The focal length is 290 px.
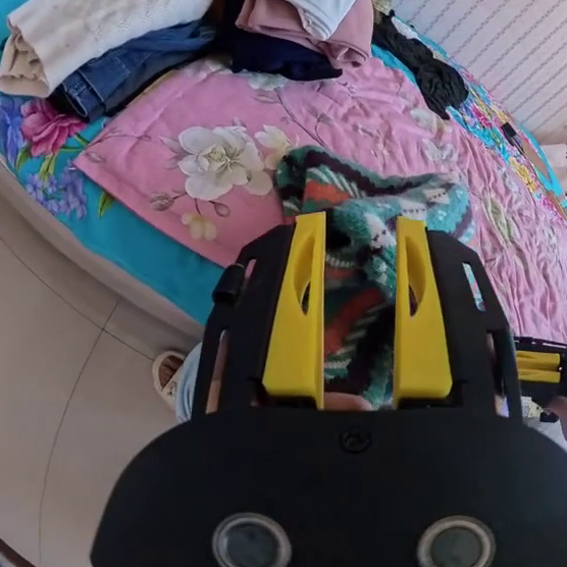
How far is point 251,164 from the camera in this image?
348 mm

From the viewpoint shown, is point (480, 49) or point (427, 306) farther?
point (480, 49)

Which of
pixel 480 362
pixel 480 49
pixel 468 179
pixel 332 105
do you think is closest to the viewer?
pixel 480 362

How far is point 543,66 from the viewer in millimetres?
949

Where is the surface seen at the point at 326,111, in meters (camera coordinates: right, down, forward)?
(0.066, -0.305, 0.451)

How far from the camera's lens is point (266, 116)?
14.91 inches

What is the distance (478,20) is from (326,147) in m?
1.789

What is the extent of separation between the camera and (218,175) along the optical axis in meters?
0.330

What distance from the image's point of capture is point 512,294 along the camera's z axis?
49.6 centimetres

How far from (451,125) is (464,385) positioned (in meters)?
0.890

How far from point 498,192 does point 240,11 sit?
799 mm

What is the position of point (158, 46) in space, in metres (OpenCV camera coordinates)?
(-0.200, -0.301, 0.299)

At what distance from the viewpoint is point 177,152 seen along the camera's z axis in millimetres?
321

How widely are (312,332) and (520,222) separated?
2.982 feet

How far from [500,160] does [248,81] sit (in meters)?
0.926

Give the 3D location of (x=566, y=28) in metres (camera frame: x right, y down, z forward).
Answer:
(1.660, -1.514, 0.656)

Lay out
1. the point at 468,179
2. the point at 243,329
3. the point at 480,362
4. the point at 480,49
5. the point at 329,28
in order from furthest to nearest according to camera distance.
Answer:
the point at 480,49
the point at 468,179
the point at 329,28
the point at 243,329
the point at 480,362

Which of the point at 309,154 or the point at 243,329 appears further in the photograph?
the point at 309,154

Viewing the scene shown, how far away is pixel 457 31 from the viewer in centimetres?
106.8

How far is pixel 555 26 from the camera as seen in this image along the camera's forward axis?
694 mm

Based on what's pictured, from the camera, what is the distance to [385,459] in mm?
49

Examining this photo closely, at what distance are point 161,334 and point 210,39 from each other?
27.21 inches
